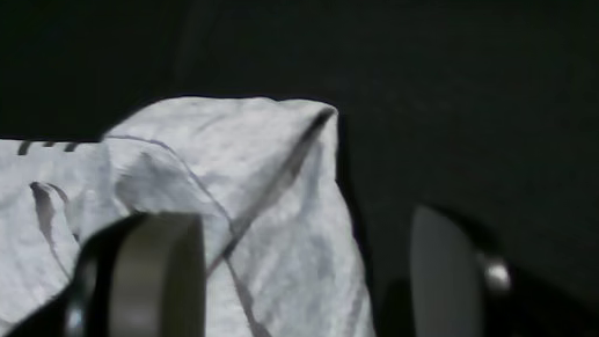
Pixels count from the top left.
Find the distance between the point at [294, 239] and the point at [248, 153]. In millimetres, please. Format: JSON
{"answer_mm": 41}

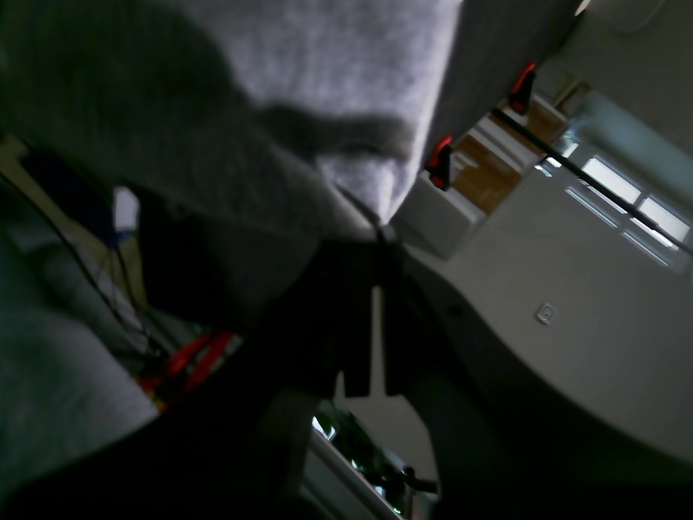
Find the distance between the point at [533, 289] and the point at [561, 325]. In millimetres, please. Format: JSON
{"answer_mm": 223}

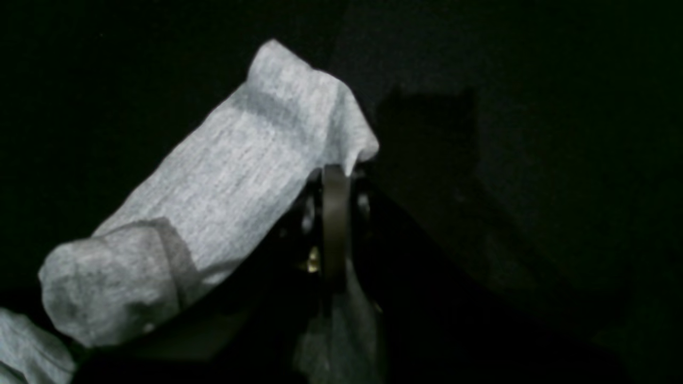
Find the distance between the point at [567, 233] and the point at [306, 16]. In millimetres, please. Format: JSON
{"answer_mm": 138}

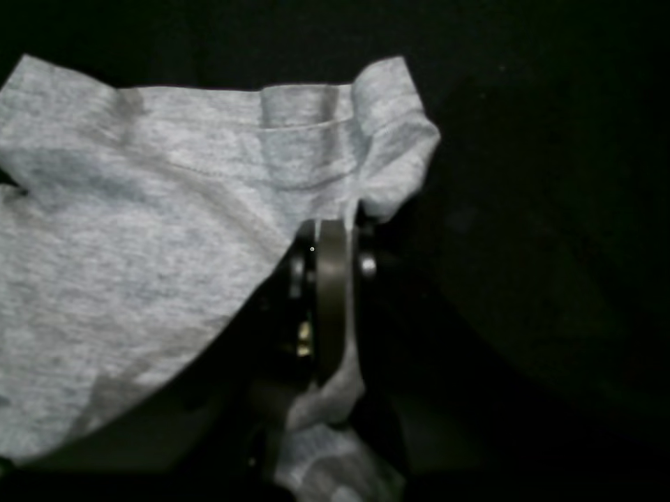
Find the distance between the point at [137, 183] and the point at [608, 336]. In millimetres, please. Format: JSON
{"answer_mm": 165}

